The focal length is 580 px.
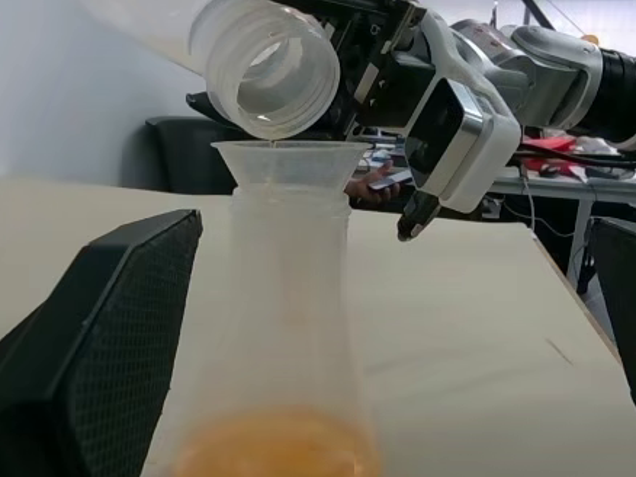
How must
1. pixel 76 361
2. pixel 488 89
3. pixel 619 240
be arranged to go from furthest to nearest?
pixel 488 89, pixel 619 240, pixel 76 361

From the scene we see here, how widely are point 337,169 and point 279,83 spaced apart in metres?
0.059

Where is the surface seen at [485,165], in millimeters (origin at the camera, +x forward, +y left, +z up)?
(210, -63, 28)

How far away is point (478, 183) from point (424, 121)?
0.038m

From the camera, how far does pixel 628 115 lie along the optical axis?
1.040 feet

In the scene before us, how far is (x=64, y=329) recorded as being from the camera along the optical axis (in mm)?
63

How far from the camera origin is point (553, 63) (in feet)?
0.980

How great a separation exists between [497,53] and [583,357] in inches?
9.53

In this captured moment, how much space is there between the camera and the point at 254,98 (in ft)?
0.759

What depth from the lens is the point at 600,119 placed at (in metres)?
0.319

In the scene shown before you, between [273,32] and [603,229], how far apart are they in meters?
0.157

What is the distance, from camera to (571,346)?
42.8cm

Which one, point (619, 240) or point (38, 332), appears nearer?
point (38, 332)

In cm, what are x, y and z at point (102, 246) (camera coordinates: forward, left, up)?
(7.6, 2.8, -0.1)

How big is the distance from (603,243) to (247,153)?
12.1cm

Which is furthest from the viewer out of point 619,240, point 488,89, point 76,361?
point 488,89

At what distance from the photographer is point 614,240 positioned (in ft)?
0.300

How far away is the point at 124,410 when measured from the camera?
0.234ft

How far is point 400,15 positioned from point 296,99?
0.057 meters

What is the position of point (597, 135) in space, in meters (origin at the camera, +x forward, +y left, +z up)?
(0.332, -0.170, 0.062)

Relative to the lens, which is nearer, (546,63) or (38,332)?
(38,332)

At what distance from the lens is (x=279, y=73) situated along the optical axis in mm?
229

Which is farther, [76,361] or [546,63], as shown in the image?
[546,63]
